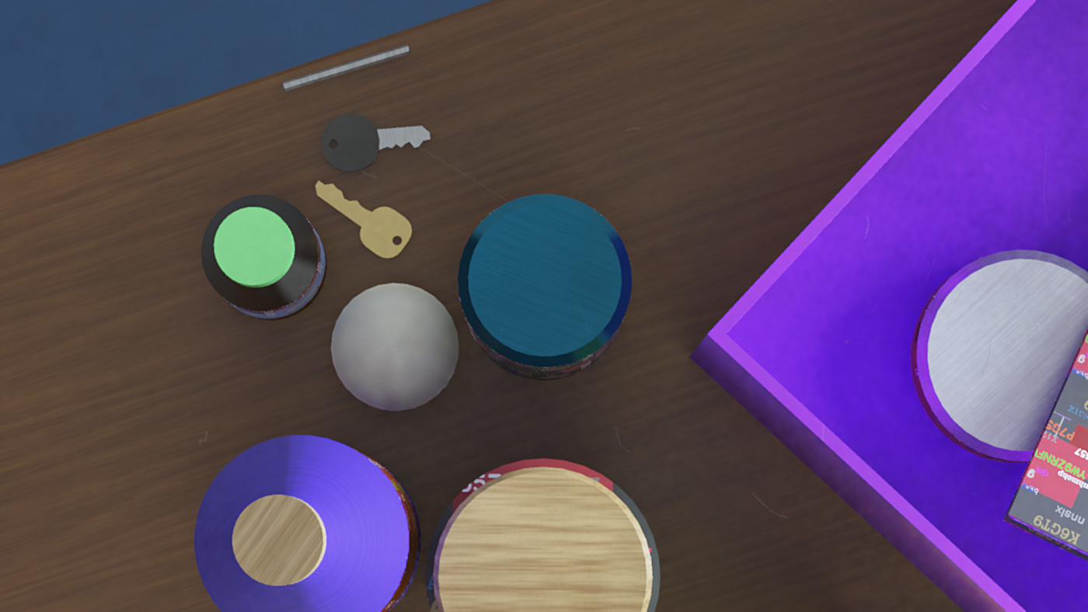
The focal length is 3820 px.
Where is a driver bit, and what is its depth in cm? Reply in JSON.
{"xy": [346, 67], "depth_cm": 156.6}
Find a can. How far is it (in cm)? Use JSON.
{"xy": [999, 349], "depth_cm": 152.5}
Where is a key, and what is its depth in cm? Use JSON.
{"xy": [370, 222], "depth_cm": 156.3}
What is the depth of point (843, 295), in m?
1.561
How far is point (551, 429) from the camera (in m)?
1.560
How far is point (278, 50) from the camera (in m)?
2.396
